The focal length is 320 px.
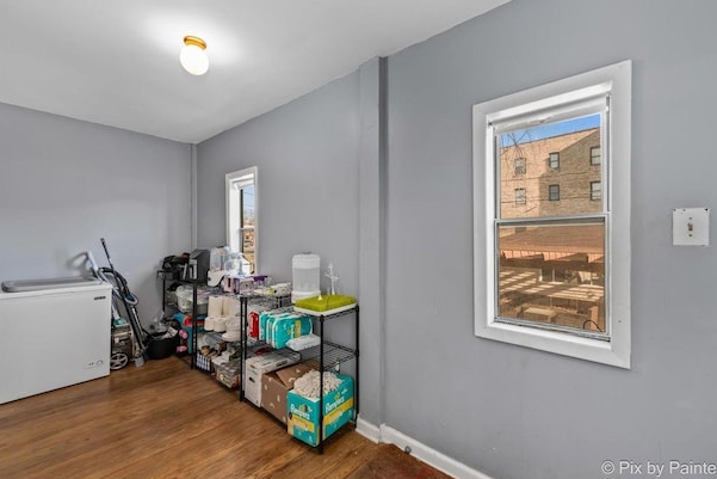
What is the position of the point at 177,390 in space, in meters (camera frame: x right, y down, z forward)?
(-1.61, 1.33, 2.84)

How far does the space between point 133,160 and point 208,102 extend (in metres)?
1.52

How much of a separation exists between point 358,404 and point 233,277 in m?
1.61

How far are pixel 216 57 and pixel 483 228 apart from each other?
209 centimetres

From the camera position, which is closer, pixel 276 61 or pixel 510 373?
pixel 510 373

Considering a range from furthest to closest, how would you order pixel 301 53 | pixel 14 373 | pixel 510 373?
pixel 14 373 > pixel 301 53 > pixel 510 373

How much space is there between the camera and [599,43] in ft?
4.52

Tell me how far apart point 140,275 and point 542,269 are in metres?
4.16

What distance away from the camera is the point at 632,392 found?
4.35 feet

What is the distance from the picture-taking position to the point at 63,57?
7.10ft

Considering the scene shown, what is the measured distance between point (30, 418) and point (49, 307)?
34.7 inches

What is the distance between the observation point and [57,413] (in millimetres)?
2468

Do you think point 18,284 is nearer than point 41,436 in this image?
No

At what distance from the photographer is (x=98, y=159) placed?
3.46 m

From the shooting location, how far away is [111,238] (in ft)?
11.7

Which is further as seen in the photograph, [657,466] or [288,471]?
[288,471]

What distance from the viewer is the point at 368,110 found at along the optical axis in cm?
219

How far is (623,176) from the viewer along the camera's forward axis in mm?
1311

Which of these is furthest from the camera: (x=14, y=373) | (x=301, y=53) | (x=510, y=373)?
(x=14, y=373)

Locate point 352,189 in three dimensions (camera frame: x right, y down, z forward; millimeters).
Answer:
(-44, -378, 2379)

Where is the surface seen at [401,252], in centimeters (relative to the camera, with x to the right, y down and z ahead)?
(28, 9, 210)

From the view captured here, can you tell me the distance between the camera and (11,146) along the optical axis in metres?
2.97

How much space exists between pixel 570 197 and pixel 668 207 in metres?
0.37
